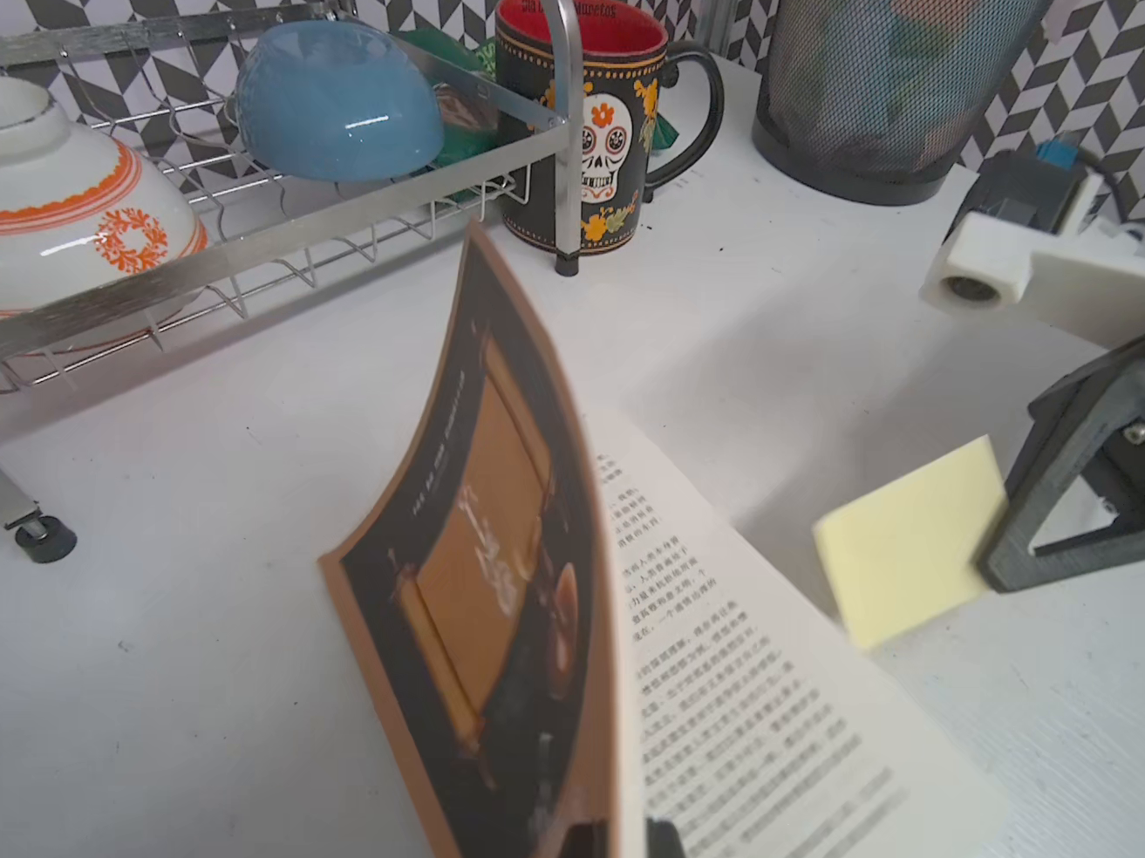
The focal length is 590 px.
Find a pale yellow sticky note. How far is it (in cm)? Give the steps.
Pixel: (906, 541)
Edge pixels: (831, 590), (1004, 504)
Span in pixels = √((1004 - 831)² + (590 - 504)²) = 193 px
True span ≈ 6.7 cm
Distance from the camera = focal length × true span / span in pixels = 590 × 6.7 / 193 = 20.5 cm
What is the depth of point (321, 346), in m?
0.33
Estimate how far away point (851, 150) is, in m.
0.46
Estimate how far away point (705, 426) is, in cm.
31.9
